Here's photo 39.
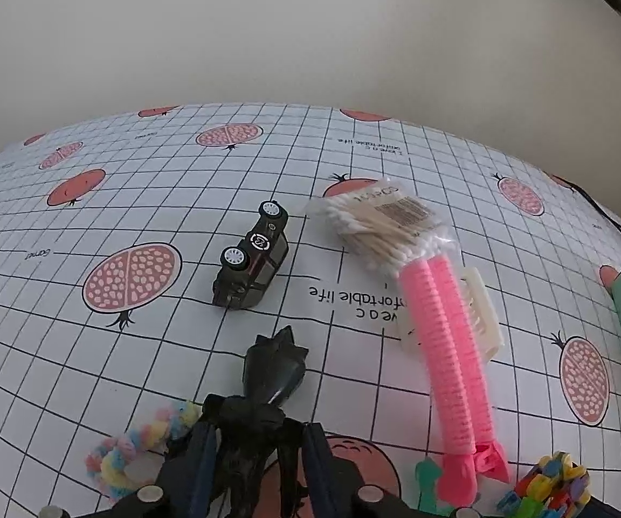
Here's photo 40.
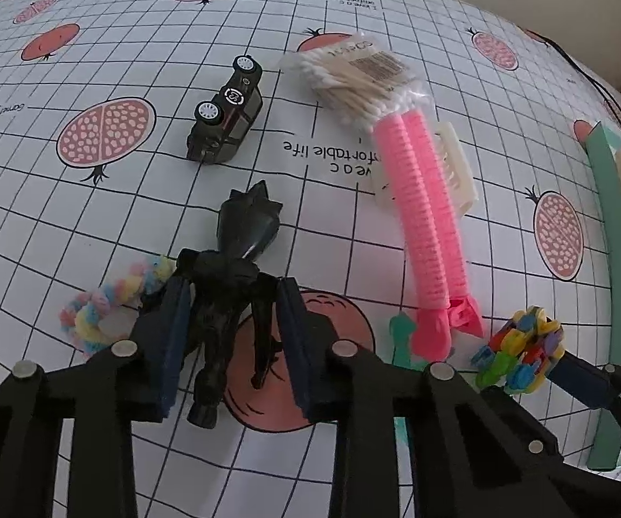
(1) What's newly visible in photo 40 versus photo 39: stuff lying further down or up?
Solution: Down.
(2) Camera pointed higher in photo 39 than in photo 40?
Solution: Yes.
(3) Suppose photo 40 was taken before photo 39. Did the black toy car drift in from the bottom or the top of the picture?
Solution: The top.
